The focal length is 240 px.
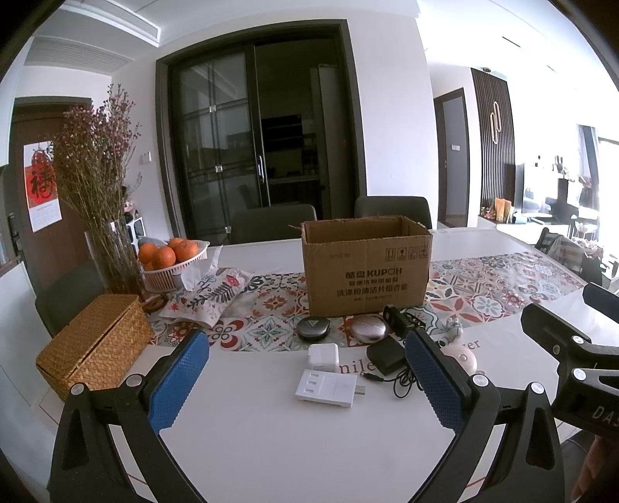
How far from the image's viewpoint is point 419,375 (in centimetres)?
8.6

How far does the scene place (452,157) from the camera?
9.936 ft

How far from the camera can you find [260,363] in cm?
34.6

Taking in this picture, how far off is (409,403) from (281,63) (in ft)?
6.928

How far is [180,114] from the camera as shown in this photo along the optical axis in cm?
144.1

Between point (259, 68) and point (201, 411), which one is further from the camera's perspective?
point (259, 68)

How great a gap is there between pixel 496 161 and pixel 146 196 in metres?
3.793

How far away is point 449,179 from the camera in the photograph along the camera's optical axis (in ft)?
10.567

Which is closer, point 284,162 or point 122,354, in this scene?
point 122,354

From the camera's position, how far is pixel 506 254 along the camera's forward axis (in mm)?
599

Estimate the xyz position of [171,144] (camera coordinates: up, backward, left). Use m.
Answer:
(0.961, -1.521, 1.094)

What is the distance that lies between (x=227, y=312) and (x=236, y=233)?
53.6cm

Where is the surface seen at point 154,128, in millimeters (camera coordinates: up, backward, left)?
(1075, -1383, 1216)

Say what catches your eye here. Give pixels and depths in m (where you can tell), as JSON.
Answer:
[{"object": "black round case", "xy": [313, 328], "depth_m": 0.379}, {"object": "white USB hub", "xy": [326, 393], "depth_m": 0.270}, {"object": "silver round case", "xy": [370, 328], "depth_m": 0.362}, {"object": "white plug cube", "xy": [323, 357], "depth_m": 0.315}, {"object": "fabric pouch", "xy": [213, 298], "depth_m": 0.448}, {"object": "wicker box", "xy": [95, 344]}]

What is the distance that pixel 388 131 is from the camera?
1418 millimetres

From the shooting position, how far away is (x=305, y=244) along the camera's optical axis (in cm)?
37.9

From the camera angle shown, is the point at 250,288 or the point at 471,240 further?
the point at 471,240

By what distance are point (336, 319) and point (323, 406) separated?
19.0cm
